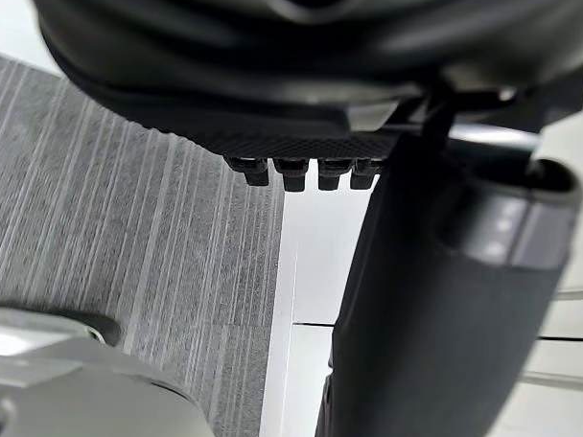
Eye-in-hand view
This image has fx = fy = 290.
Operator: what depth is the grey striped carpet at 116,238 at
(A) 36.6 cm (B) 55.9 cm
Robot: B
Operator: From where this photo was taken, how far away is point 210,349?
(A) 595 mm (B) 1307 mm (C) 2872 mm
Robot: A
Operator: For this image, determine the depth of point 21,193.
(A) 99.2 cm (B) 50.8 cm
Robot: B
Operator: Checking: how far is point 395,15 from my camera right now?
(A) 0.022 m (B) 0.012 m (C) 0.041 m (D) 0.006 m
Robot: C
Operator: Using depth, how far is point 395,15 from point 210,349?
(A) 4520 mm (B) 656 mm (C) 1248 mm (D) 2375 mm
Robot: B
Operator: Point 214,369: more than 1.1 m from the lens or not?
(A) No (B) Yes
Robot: A
